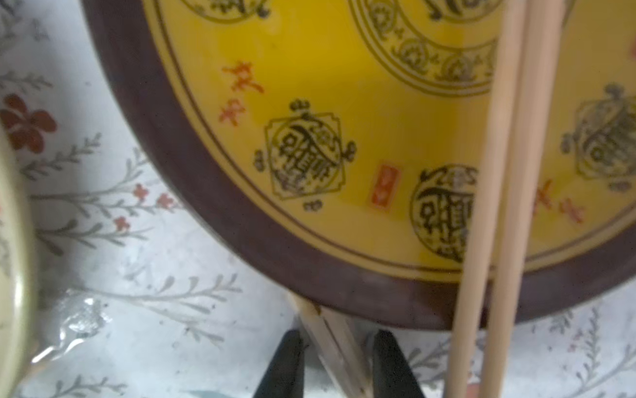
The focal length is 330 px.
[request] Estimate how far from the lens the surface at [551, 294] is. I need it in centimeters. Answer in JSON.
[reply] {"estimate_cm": 7.7}
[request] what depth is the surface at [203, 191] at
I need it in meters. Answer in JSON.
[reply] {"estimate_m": 0.072}
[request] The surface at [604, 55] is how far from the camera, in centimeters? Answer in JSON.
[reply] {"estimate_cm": 7.2}
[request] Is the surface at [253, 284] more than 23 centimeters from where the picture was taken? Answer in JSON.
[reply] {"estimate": false}
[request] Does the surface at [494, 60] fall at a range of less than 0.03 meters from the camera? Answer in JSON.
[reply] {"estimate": false}
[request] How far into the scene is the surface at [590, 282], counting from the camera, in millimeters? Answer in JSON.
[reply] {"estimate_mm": 76}
